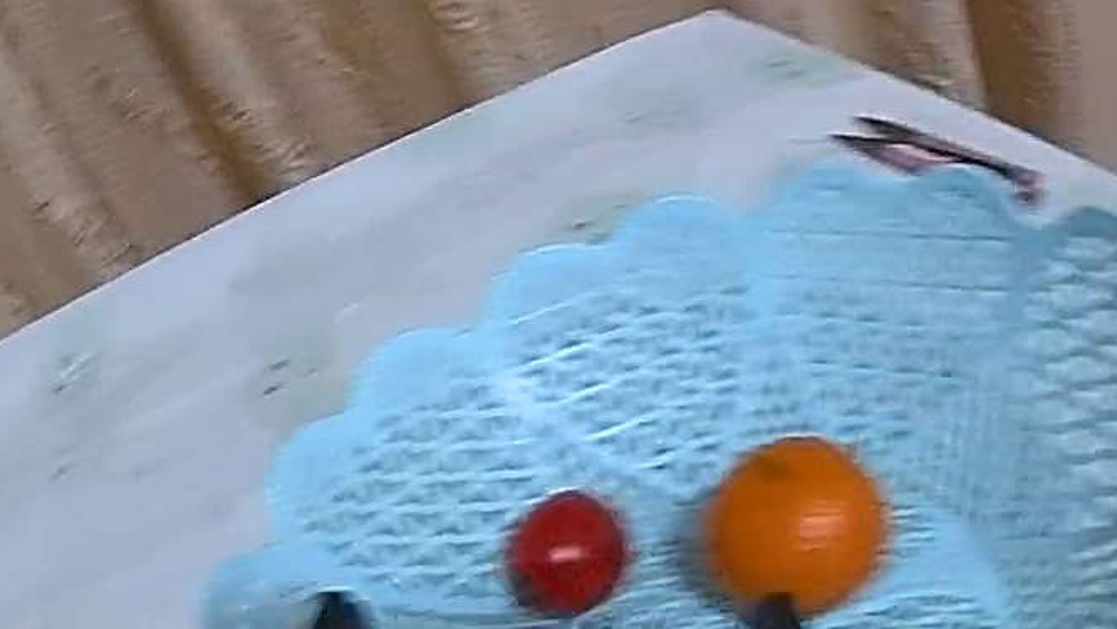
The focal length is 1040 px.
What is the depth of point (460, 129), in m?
0.51
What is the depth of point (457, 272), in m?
0.41
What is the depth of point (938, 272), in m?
0.24
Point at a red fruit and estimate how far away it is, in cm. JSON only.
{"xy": [572, 547], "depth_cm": 23.1}
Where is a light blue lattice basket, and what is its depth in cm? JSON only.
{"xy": [1075, 608], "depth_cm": 18.1}
